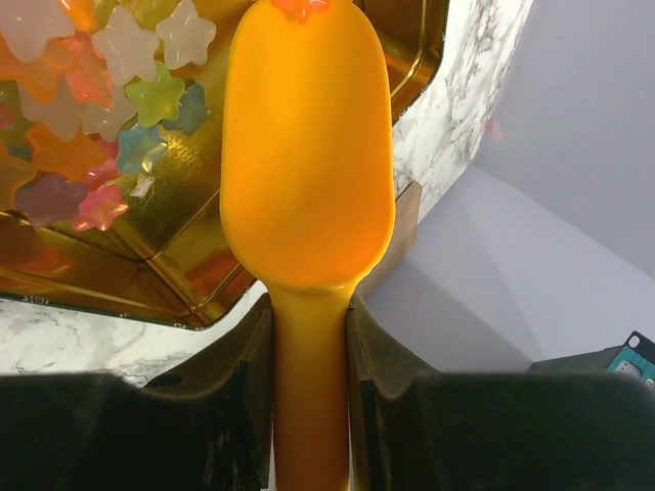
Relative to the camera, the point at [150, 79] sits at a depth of 13 cm.
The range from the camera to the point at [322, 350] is 12 cm.
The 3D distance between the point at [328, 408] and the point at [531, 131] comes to 61 cm.
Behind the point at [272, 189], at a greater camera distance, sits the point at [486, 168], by 61 cm.
